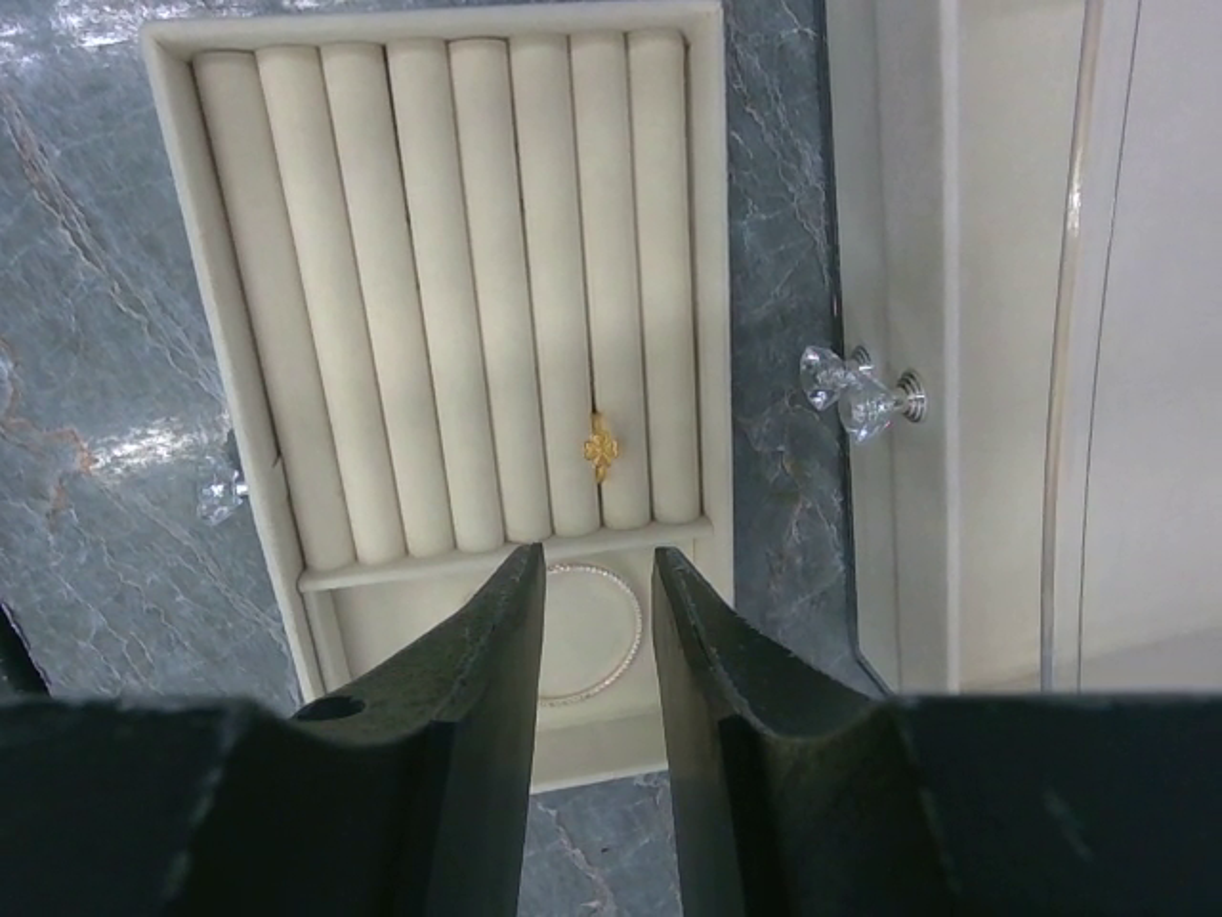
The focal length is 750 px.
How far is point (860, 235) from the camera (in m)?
0.210
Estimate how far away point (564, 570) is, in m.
0.250
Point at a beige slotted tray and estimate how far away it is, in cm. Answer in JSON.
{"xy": [170, 37], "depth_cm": 16.2}
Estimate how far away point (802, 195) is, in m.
0.226
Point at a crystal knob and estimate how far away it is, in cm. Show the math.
Pixel: (863, 392)
Opposite edges: (841, 416), (921, 385)
Size in pixels = sqrt((921 - 841)**2 + (416 - 385)**2) = 86 px
Physical size ~ 2.2 cm
Depth = focal length * physical size / size in pixels = 750 * 2.2 / 86 = 19.2 cm
